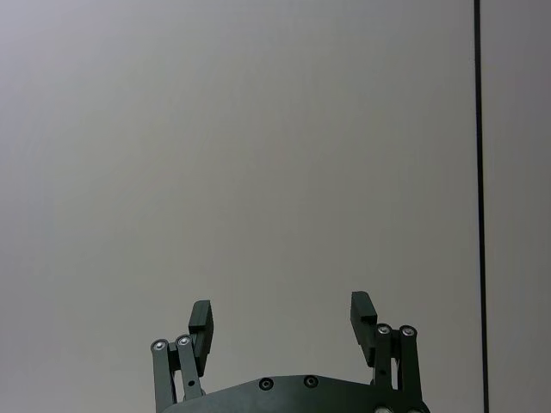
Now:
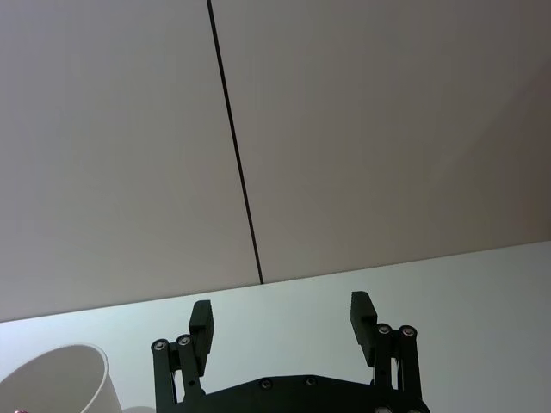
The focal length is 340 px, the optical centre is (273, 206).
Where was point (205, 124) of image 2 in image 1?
[445, 293]
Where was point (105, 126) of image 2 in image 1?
[317, 278]
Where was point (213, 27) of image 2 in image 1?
[481, 180]
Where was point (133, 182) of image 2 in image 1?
[333, 345]
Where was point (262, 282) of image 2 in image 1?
out of view
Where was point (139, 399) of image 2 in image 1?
out of view
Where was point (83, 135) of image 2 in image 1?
[289, 284]
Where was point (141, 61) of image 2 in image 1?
[377, 213]
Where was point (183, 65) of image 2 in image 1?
[431, 222]
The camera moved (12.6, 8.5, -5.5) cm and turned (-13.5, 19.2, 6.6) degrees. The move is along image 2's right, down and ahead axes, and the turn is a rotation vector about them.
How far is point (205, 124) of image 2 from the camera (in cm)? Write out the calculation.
In image 1: (445, 293)
Lens distortion: small
Corrected for the turn = (445, 293) rotated by (13.5, -19.2, -6.6) degrees = (319, 194)
Shift in x = 319 − 205 = 114 px
Pixels from centre = 319 − 273 = 46 px
Depth = (focal length × move right − pixels from centre × move ahead) ÷ shift = (340 × 12.6 − 46 × (-5.5)) ÷ 114 = (4284 − (-253)) ÷ 114 = 4537 ÷ 114 = 39.8 cm
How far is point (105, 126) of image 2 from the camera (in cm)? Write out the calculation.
In image 1: (317, 278)
Lens distortion: small
Corrected for the turn = (317, 278) rotated by (13.5, -19.2, -6.6) degrees = (205, 198)
Shift in x = 205 − 105 = 100 px
Pixels from centre = 205 − 273 = -68 px
Depth = (focal length × move right − pixels from centre × move ahead) ÷ shift = (340 × 12.6 − (-68) × (-5.5)) ÷ 100 = (4284 − 374) ÷ 100 = 3910 ÷ 100 = 39.1 cm
